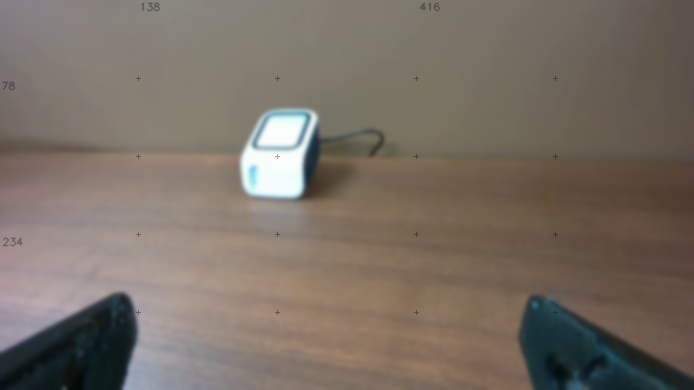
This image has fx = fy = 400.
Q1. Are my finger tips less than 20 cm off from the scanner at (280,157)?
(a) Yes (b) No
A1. b

